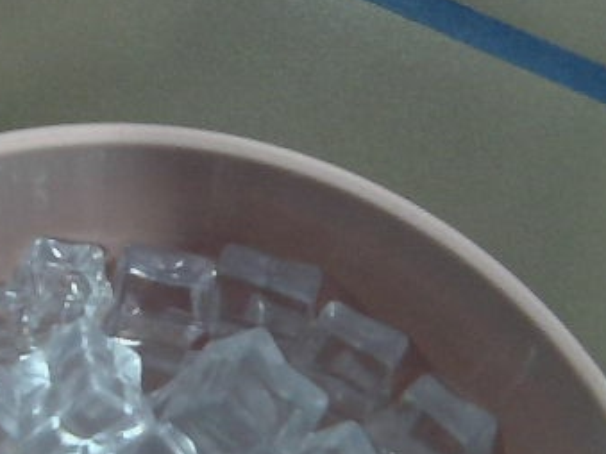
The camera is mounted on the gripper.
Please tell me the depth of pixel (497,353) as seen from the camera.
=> Roughly 16.0 centimetres.
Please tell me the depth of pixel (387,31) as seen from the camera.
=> Roughly 24.7 centimetres.
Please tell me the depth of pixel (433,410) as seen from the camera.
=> Roughly 18.0 centimetres.
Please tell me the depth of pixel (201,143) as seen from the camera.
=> Roughly 13.9 centimetres.
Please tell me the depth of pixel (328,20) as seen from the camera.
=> Roughly 24.5 centimetres.
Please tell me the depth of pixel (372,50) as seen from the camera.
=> Roughly 24.6 centimetres.
